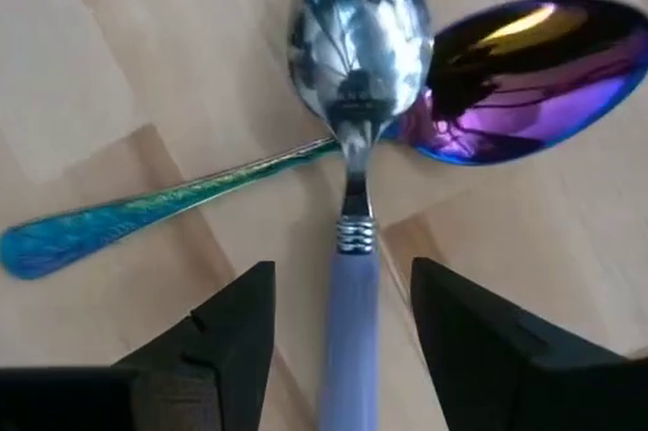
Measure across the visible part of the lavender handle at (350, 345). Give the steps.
Actual size ≈ 1.4 cm
Opposite edges: (325, 345), (376, 345)
Apparent size = 376 - 325 = 51 px
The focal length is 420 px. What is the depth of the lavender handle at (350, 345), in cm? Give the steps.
Distance = focal length * actual size / apparent size = 420 * 1.4 / 51 = 11.5 cm
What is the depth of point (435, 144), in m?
0.103
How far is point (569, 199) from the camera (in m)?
0.109
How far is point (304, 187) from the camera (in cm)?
11.5
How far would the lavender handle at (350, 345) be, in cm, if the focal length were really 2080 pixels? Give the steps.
Distance = focal length * actual size / apparent size = 2080 * 1.4 / 51 = 57.1 cm
